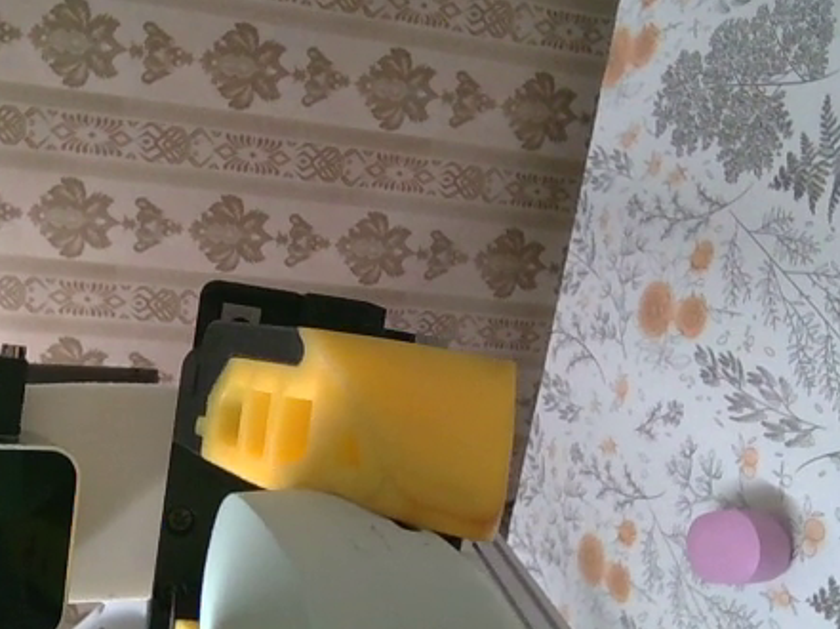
[request] What's the pink oval block seen at 736,546's width? Give it in cm.
[reply] 5.5 cm
